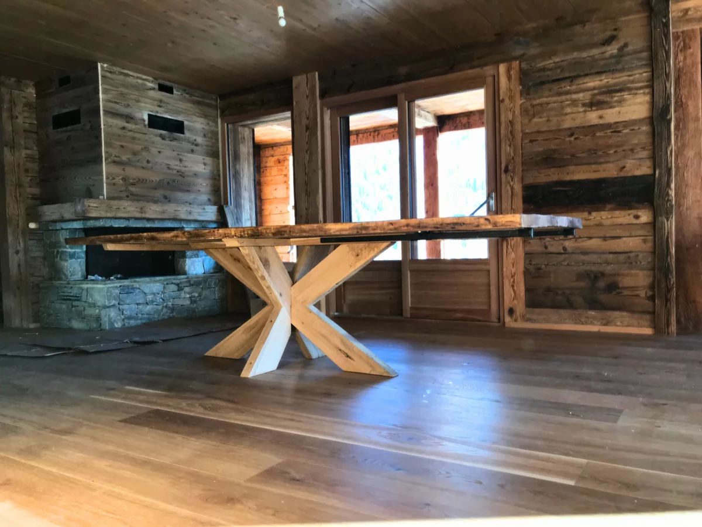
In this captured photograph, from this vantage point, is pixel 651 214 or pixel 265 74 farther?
pixel 265 74

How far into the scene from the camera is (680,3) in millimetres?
3482

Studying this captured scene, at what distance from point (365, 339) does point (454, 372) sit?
1.12 metres

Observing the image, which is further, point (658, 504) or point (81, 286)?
point (81, 286)

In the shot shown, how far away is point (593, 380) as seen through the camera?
236cm

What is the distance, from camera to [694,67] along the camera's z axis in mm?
3508

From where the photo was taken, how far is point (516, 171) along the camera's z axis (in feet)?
13.3

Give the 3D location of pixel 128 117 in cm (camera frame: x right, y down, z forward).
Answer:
(-200, -131, 468)

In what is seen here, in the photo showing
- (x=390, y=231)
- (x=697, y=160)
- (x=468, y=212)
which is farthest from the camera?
(x=468, y=212)

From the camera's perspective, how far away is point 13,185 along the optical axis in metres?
4.70

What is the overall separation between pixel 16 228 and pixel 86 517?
4.30m

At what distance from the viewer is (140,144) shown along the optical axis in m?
4.77

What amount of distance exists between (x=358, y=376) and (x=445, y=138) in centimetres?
283

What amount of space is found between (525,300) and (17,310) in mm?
4452

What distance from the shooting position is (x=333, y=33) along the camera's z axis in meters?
3.94

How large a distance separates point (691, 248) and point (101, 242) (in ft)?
12.5

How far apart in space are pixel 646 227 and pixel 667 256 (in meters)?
0.24

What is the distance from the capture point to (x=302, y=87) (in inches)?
193

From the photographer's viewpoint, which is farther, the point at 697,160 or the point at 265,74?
the point at 265,74

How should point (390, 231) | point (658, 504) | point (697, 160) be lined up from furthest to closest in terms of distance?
1. point (697, 160)
2. point (390, 231)
3. point (658, 504)

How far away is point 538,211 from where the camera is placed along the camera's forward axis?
401 cm

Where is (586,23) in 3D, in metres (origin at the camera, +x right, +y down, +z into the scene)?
(1.70, -1.74, 3.76)

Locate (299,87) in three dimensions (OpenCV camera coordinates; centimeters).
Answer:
(-49, -167, 493)
